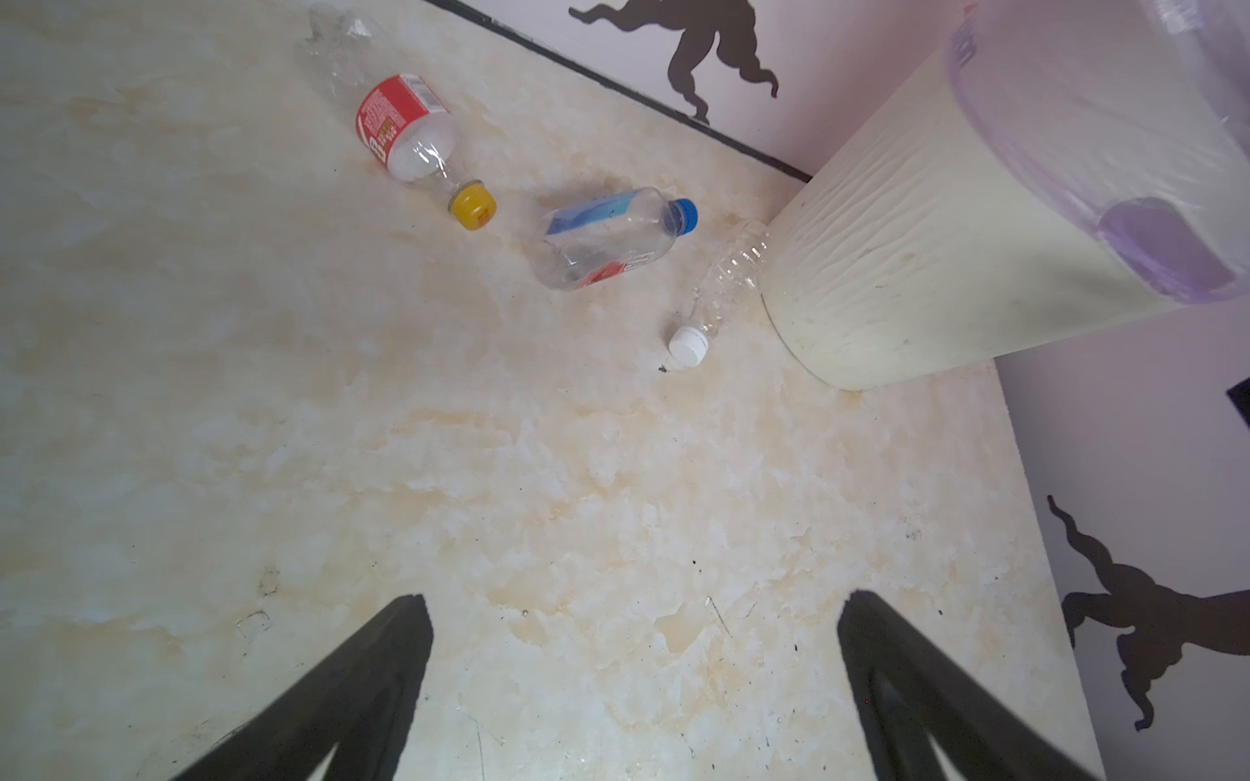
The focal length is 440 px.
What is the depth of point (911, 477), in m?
0.499
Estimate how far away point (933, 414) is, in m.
0.552
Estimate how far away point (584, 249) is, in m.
0.343
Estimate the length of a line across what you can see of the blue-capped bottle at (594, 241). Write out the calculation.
Actual size ≈ 15.2 cm
Opposite edges: (538, 256), (697, 214)
Apparent size = √((697 - 538)² + (256 - 214)²) = 164 px
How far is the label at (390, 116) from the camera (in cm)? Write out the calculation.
Actual size ≈ 5.7 cm
Opposite edges: (362, 142), (426, 85)
Apparent size = √((426 - 362)² + (142 - 85)²) = 86 px
Depth = focal length × actual size / apparent size = 440 × 5.7 / 86 = 29.2 cm
